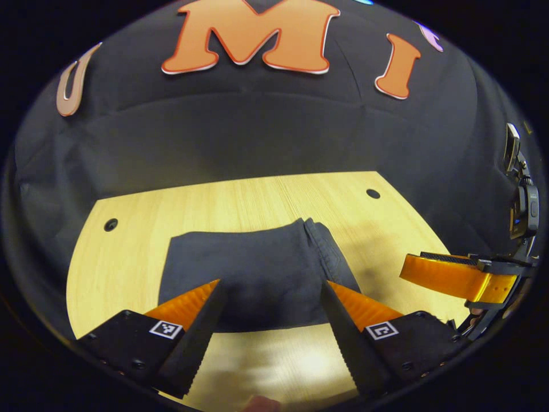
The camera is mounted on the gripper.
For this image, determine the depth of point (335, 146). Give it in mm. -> About 504 millimeters.
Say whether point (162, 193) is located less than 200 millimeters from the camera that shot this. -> Nope.
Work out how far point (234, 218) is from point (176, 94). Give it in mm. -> About 387 millimeters.
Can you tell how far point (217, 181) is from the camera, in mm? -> About 556 millimeters.
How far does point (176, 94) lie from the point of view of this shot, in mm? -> About 300 millimeters.
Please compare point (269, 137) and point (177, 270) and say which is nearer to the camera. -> Point (177, 270).
